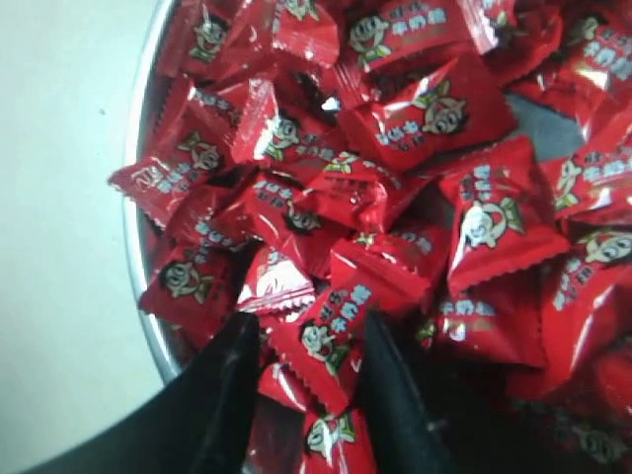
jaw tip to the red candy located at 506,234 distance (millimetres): 54
